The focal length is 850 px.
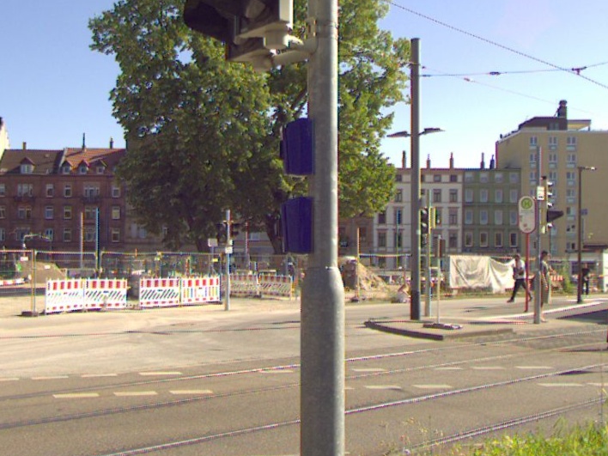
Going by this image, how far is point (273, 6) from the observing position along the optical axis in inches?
110

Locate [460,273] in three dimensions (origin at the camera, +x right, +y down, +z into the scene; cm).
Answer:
(758, 219, 4302)

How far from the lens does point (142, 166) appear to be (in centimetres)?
5272

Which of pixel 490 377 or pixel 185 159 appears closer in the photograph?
pixel 490 377

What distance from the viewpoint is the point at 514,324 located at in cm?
2058

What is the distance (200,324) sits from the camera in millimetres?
19720

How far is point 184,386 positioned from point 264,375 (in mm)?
1468

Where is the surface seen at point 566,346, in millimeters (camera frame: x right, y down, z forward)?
(4552, 2016, 15525)

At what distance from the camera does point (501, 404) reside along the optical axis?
9234mm

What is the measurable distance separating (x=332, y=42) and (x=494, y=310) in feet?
73.7

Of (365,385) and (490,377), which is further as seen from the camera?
(490,377)

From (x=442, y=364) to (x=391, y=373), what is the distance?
148cm

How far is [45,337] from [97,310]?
9.43m

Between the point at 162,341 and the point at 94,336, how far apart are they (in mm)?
2063

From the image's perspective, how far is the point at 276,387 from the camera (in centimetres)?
983

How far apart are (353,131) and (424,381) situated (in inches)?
1838

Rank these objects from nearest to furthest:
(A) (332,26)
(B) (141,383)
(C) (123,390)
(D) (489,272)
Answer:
1. (A) (332,26)
2. (C) (123,390)
3. (B) (141,383)
4. (D) (489,272)

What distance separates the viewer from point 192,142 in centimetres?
4906

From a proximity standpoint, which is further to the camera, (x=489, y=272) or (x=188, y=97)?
(x=188, y=97)

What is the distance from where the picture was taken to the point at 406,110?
23145mm

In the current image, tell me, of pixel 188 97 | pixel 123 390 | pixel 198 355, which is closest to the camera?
pixel 123 390

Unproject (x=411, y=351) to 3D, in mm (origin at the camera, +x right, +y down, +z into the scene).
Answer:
(1747, 1966, 14290)

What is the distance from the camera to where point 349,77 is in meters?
57.8
